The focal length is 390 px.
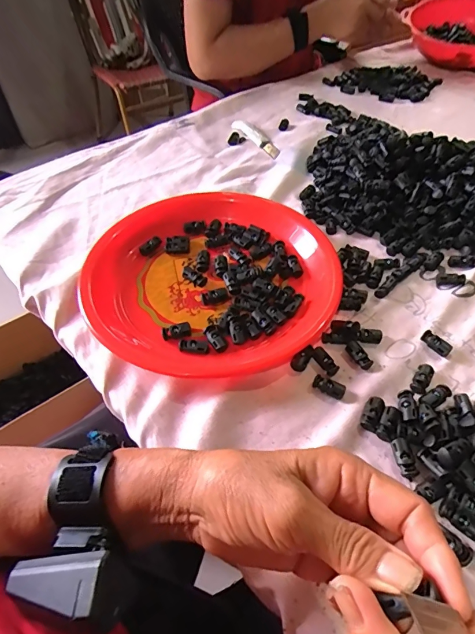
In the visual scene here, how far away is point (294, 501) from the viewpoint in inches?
7.26

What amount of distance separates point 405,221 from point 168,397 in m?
0.335

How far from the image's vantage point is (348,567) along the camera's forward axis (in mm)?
176

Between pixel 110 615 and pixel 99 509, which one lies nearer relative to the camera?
pixel 110 615

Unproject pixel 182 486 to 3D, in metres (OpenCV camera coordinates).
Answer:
(-0.030, 0.092, 0.213)

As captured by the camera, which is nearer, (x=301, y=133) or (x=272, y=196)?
(x=272, y=196)

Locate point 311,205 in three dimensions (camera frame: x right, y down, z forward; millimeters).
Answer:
(93, -139, 490)

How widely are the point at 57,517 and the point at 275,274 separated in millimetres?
288

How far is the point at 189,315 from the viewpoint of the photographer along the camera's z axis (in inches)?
15.30

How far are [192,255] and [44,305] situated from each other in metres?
0.161

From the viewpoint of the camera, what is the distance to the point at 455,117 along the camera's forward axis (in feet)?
2.136

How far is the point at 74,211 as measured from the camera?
0.498 meters

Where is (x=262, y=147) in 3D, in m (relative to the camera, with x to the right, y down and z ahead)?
(0.037, -0.255, 0.593)

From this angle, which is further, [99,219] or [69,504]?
[99,219]

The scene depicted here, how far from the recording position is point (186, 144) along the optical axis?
23.50 inches

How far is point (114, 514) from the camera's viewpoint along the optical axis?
8.89 inches

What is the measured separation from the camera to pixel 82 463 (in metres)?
0.239

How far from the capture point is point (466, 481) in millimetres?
275

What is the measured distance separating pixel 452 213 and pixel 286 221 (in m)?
0.189

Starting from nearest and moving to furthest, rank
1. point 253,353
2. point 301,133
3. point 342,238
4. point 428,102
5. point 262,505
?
point 262,505, point 253,353, point 342,238, point 301,133, point 428,102

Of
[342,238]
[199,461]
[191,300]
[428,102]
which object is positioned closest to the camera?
[199,461]

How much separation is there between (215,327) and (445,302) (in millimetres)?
234

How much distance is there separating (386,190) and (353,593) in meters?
0.429
